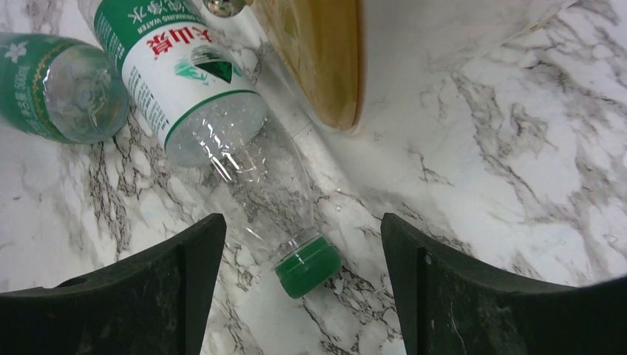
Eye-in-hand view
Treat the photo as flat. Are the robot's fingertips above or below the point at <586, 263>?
above
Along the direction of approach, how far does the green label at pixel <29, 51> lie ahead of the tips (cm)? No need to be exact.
8
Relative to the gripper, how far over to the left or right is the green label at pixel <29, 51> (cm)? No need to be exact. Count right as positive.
-15
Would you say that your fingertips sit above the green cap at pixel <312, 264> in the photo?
yes
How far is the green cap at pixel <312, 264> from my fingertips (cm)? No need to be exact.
2
